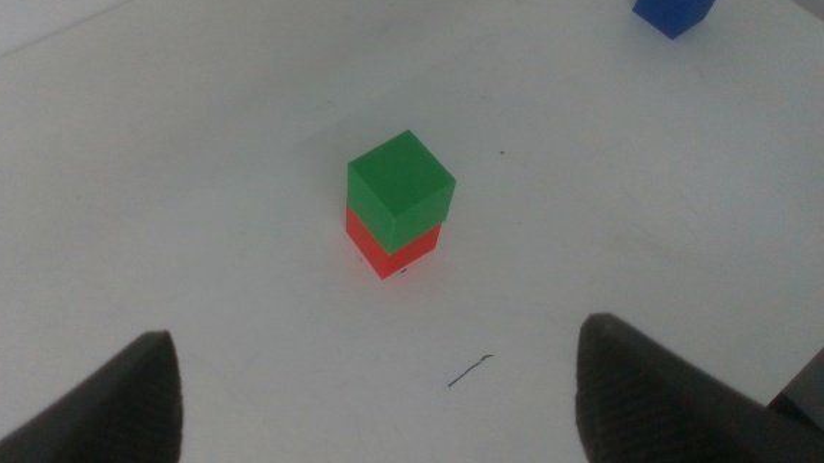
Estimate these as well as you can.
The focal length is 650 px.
Tell me how wide the green cube @ <401, 183> is.
A: 3.1 cm B: 6.4 cm
B
